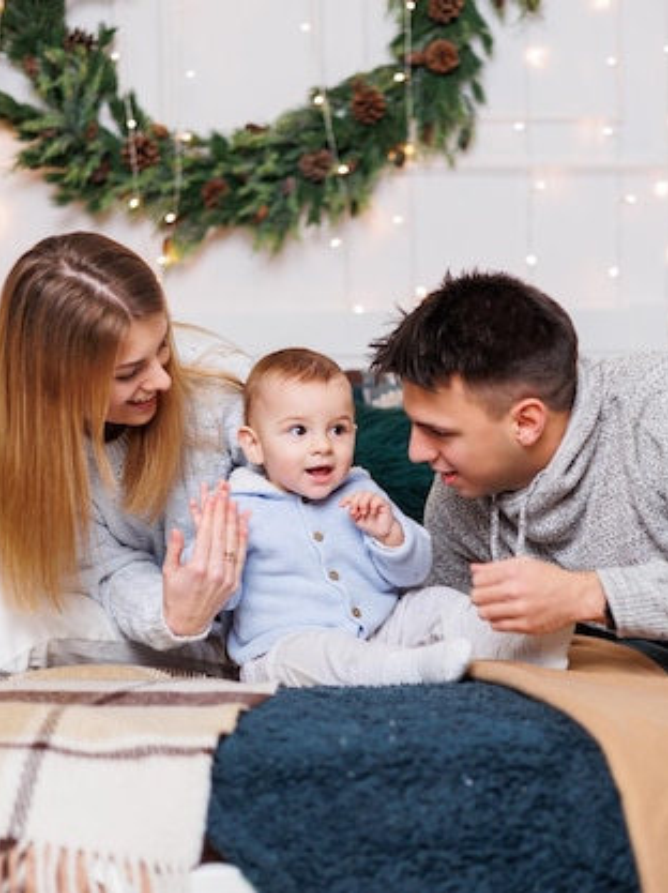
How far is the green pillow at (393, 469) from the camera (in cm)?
237.5
